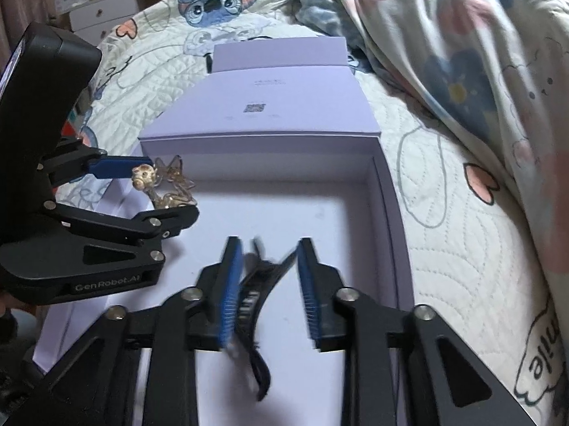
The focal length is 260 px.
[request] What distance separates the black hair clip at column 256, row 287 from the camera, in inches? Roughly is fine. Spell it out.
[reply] Six inches.
